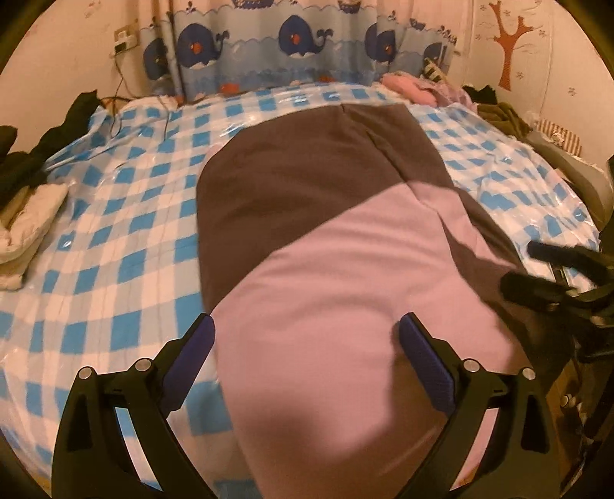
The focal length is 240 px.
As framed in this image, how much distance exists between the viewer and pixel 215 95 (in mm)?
842

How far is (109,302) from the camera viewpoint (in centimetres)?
23.8

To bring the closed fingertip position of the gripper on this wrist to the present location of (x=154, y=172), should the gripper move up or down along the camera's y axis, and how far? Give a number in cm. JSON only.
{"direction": "up", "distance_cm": 24.1}

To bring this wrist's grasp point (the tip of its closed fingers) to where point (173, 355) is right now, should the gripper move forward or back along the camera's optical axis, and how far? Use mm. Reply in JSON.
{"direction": "back", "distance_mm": 57}

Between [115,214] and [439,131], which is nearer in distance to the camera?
[115,214]

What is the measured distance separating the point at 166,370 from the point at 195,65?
1.125 meters

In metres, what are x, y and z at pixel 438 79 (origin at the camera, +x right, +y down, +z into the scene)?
(0.759, -0.970, 0.913)

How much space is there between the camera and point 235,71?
2.570ft

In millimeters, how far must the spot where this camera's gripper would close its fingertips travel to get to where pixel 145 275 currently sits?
260

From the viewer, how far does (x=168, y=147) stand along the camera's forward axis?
57.7 cm

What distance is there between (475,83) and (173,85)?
1.825m

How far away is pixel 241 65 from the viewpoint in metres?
0.771

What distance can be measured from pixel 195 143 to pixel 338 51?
0.808 metres

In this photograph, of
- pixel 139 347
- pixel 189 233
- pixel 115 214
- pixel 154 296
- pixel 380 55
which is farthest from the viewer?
pixel 380 55

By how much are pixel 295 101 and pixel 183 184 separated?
1.670 feet

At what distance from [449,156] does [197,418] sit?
77.9cm

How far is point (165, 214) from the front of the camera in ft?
1.179

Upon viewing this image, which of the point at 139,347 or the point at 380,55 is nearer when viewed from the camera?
the point at 139,347

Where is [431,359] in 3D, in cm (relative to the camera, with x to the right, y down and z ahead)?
(5.0, 4.3, 7.7)

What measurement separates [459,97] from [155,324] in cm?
133.9

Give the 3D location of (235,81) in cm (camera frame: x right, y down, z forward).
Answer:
(-30.5, -74.5, 81.8)

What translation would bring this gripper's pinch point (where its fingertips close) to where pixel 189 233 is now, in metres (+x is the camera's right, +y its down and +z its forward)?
(-0.172, -0.060, 0.194)

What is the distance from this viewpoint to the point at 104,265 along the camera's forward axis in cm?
27.5

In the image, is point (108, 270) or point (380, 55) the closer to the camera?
point (108, 270)

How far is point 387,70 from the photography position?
93.8cm

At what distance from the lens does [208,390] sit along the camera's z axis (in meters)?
0.186

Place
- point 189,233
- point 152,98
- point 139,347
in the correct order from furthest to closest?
point 152,98 → point 189,233 → point 139,347
